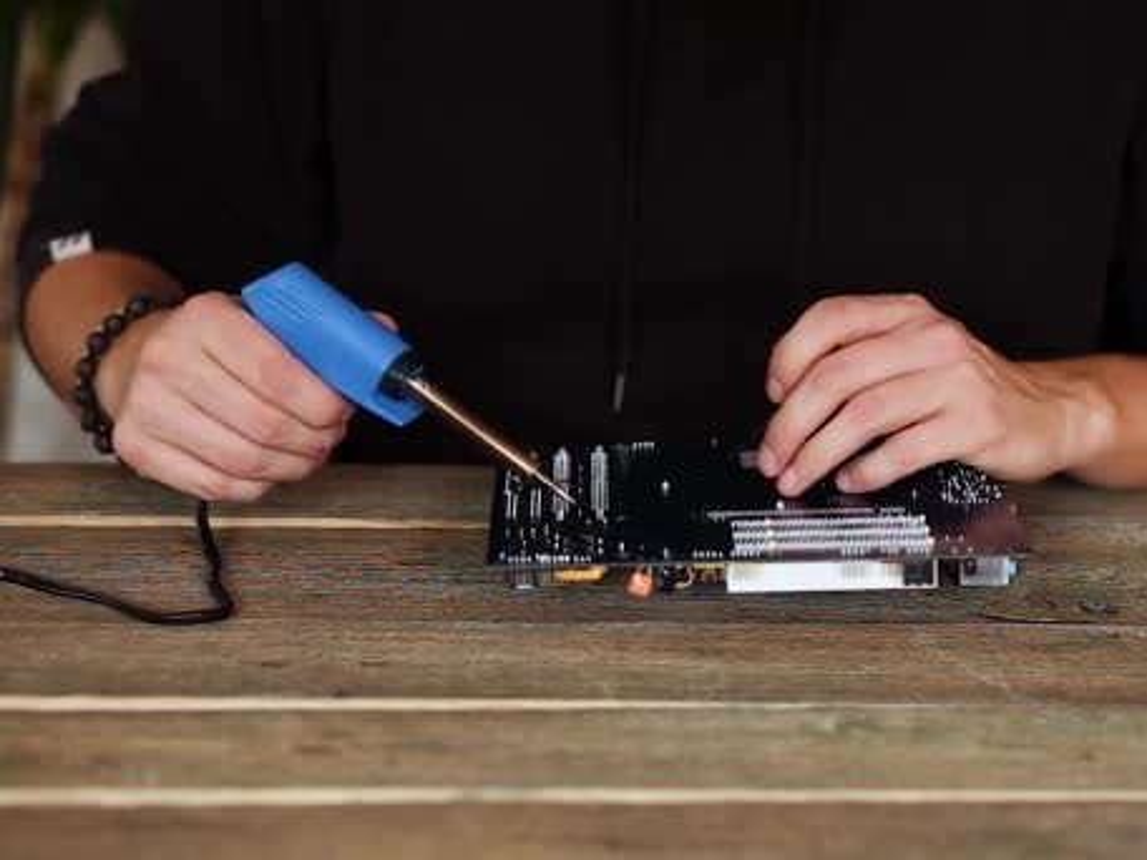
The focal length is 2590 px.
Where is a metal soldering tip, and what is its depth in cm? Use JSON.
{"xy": [481, 433], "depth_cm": 113.9}
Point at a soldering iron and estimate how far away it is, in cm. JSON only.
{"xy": [365, 358], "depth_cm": 111.1}
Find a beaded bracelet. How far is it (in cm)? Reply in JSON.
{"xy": [94, 363], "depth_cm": 127.4}
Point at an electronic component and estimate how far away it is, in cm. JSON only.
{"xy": [745, 529], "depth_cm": 111.5}
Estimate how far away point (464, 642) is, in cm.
106.7
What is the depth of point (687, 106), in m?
1.391
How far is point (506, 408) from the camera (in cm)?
144.3
